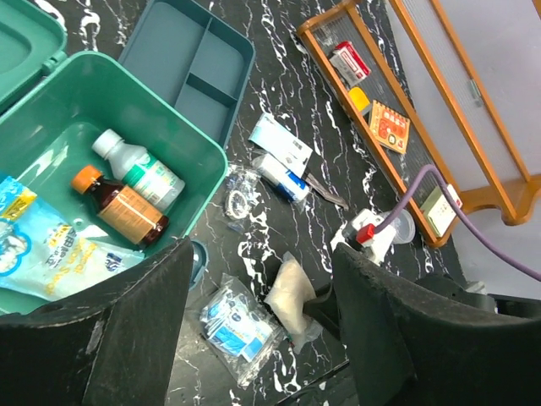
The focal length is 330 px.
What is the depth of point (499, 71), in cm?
65.2
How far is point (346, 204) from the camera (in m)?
0.57
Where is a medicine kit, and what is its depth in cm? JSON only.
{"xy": [196, 148], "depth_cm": 32.5}
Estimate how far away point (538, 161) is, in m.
0.63
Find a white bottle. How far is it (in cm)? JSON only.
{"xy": [139, 170], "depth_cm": 34.6}
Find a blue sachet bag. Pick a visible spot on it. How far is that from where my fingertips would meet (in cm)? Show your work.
Where the fingertips would meet: pixel (260, 247), depth: about 14.9 cm
Blue sachet bag: pixel (42, 254), depth: about 30.2 cm
Ahead = object depth - fingertip depth = 30.2 - 14.9 = 15.3 cm
Right of the fingertips: about -20.2 cm
Down from the fingertips: about 2.6 cm
Straight-line distance = sqrt(ahead^2 + right^2 + down^2) = sqrt(15.3^2 + (-20.2)^2 + 2.6^2) = 25.5 cm
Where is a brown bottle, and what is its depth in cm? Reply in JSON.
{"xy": [125, 209], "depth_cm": 33.1}
